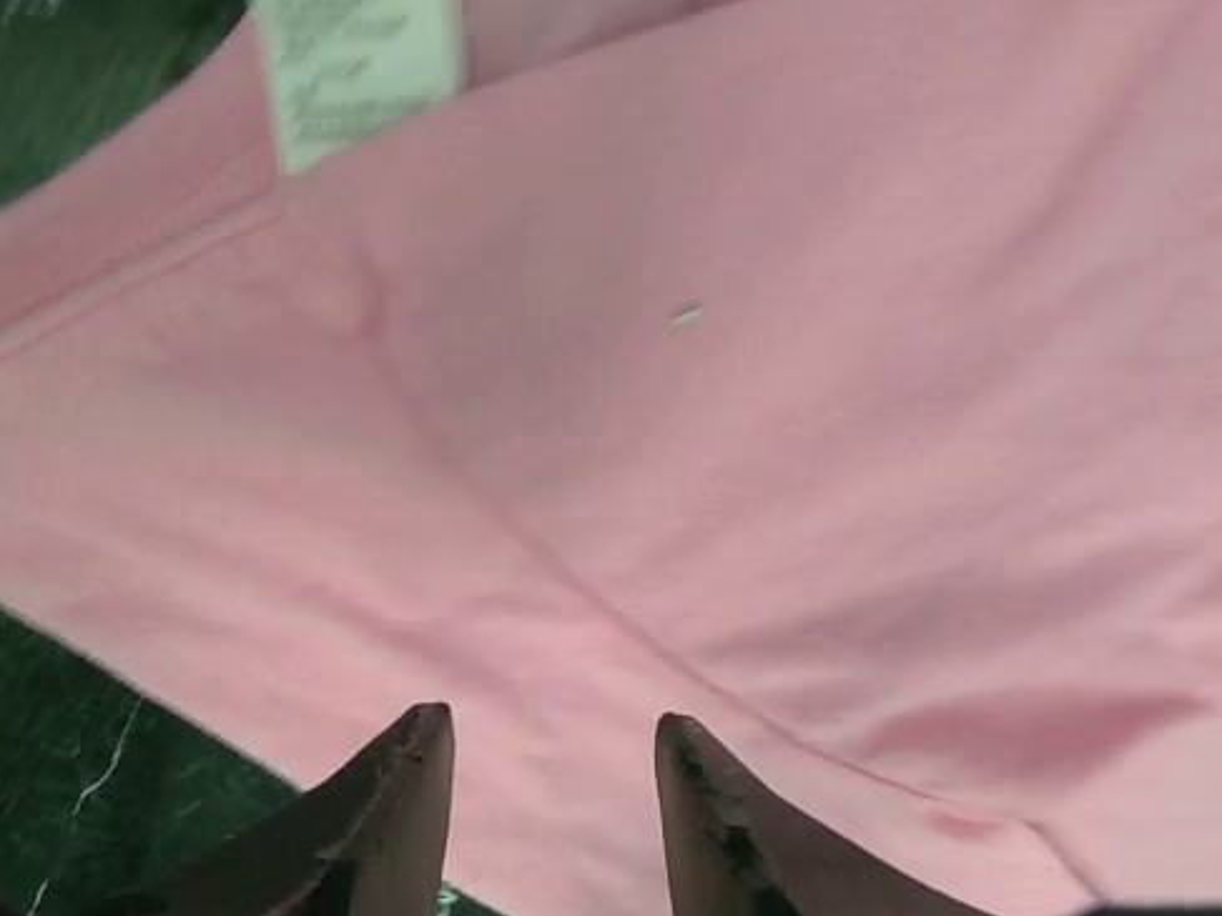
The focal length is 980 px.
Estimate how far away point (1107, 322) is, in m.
0.199
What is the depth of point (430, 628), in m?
0.207
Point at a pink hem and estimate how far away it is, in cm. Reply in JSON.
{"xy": [764, 450], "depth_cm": 19.9}
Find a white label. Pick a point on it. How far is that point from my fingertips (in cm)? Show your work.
Where the fingertips would meet: pixel (553, 733), depth ≈ 14.9 cm
White label: pixel (365, 56), depth ≈ 16.0 cm
Forward = object depth - fingertip depth = 16.0 - 14.9 = 1.1 cm
Right of the fingertips ≈ -3.1 cm
Down from the fingertips ≈ -11.0 cm
Distance = sqrt(forward^2 + right^2 + down^2) = sqrt(1.1^2 + (-3.1)^2 + (-11.0)^2) = 11.5 cm
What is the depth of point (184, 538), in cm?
19.2
